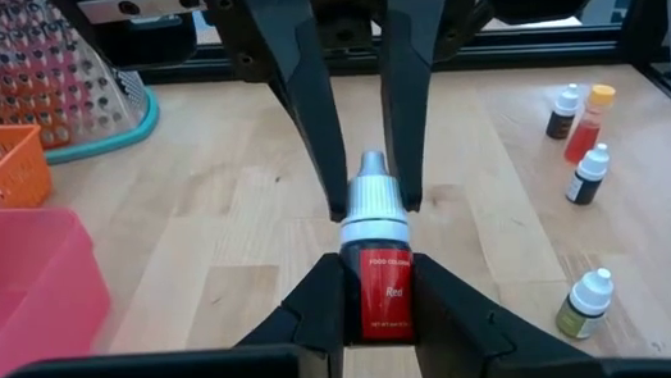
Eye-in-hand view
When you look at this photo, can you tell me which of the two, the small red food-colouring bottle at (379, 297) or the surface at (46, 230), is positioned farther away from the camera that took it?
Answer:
surface at (46, 230)
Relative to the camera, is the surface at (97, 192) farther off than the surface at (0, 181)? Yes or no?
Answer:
Yes
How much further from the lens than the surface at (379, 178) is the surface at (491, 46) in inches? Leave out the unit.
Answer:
15.6
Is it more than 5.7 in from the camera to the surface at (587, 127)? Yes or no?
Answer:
Yes
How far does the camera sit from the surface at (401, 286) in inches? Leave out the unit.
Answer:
3.6
